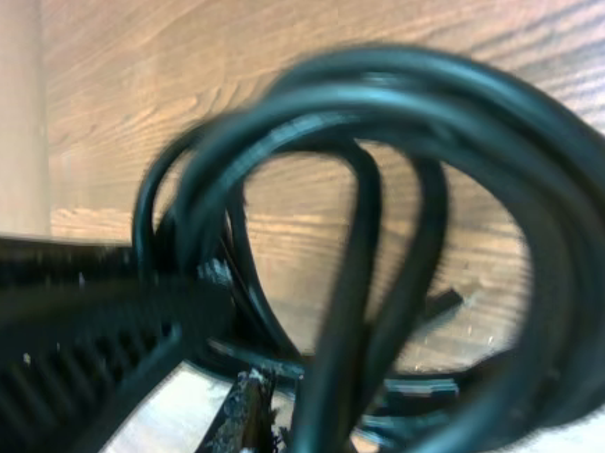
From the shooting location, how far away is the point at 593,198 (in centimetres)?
8.2

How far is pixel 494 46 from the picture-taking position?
0.26 m

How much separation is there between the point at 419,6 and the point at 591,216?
0.25m

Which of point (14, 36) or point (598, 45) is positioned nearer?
point (598, 45)

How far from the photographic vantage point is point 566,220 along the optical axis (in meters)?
0.08

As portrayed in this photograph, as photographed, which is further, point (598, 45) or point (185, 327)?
point (598, 45)

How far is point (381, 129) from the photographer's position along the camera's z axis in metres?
0.09

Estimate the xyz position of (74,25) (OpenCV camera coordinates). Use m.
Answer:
(-0.345, -0.304, 0.669)

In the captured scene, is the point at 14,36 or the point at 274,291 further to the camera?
the point at 14,36

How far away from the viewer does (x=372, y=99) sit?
0.08 metres

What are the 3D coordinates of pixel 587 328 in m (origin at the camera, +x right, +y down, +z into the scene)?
(0.052, 0.019, 0.084)

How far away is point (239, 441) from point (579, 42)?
0.825 feet

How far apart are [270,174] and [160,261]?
0.28 meters

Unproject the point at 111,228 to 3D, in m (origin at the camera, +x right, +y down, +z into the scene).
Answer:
(-0.262, 0.003, 0.613)

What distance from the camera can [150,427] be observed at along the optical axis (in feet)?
1.85

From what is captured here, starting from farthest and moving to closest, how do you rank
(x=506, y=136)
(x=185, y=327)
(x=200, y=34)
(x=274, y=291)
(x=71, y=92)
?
(x=71, y=92), (x=200, y=34), (x=274, y=291), (x=185, y=327), (x=506, y=136)

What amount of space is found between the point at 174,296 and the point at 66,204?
725 mm

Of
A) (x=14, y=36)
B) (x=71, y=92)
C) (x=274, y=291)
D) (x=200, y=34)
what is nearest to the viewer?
(x=274, y=291)

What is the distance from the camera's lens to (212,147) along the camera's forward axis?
9.3 centimetres

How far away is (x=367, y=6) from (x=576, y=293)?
0.28 meters

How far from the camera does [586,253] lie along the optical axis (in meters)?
0.08

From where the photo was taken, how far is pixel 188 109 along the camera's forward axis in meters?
0.47

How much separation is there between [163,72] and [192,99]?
0.07 meters
